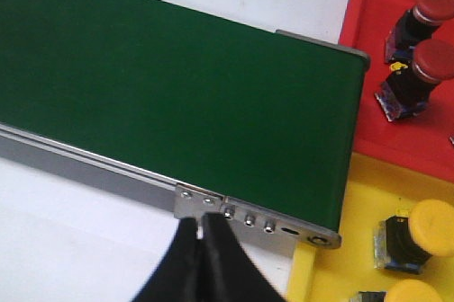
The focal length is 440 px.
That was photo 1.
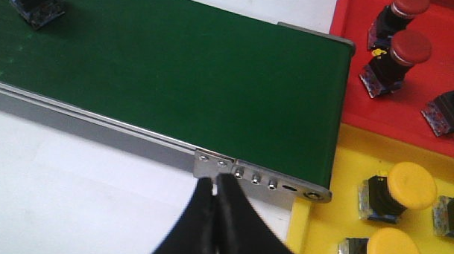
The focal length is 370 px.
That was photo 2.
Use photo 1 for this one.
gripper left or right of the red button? left
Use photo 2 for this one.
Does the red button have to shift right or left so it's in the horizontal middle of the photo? left
